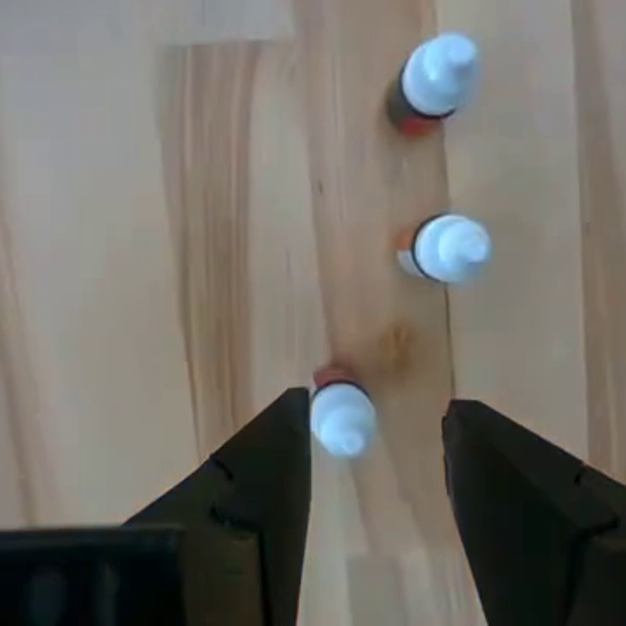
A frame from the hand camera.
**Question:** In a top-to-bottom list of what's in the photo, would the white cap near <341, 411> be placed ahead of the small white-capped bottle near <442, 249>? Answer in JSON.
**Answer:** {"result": "no"}

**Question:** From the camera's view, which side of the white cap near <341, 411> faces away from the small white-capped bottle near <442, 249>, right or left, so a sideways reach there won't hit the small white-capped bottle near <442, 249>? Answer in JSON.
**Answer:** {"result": "left"}

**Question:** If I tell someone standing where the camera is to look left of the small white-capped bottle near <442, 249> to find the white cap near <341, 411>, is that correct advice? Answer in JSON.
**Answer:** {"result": "yes"}

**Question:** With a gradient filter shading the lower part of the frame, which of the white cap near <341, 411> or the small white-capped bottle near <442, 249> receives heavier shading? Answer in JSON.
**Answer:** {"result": "the white cap"}

